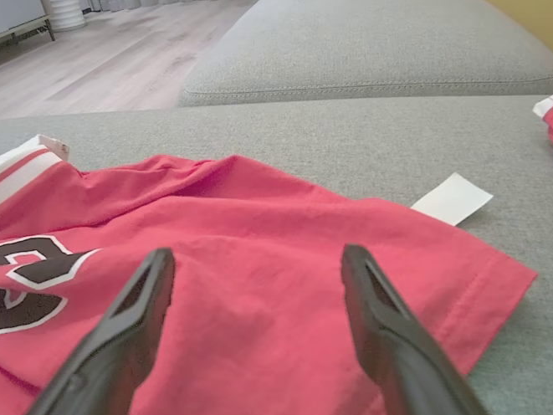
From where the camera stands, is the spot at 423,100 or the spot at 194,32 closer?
the spot at 423,100
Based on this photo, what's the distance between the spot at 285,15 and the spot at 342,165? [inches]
24.3 in
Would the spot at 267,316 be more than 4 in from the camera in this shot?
yes
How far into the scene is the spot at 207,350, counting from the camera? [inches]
5.3 in
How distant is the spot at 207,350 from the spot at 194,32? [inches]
104.9 in
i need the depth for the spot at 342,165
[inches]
10.7 in
